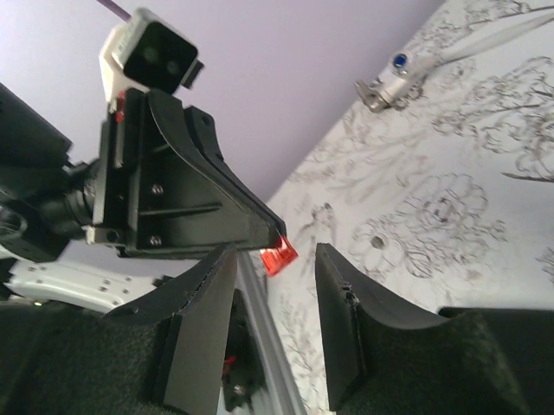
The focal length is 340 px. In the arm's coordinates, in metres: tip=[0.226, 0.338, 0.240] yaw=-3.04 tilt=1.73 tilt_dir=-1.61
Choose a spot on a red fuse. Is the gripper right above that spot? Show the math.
Red fuse: pixel (279, 256)
Spot straight below the gripper: (486, 412)
Gap right in the picture ≈ -0.006 m
Gap up in the picture ≈ 0.010 m
Picture right, in the arm's axes = (cos(yaw), sin(yaw)) = (cos(-3.04), sin(-3.04)) = (-0.995, -0.101)
Picture up, in the arm's axes = (-sin(yaw), cos(yaw)) = (0.101, -0.995)
Move = gap right * picture right + gap up * picture up = -0.006 * (-0.995, -0.101) + 0.010 * (0.101, -0.995) = (0.007, -0.009) m
Target = tip + move = (0.226, 0.338) + (0.007, -0.009) = (0.233, 0.329) m
Distance to move = sqrt(0.007^2 + (-0.009)^2) = 0.011 m
Lined up (within 0.02 m)? 0.011 < 0.02, so yes
